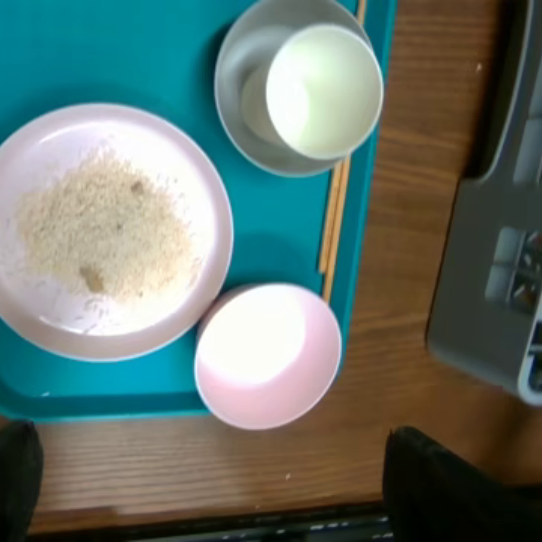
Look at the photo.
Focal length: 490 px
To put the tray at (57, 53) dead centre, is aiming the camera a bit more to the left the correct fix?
yes
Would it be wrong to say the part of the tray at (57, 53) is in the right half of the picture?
yes
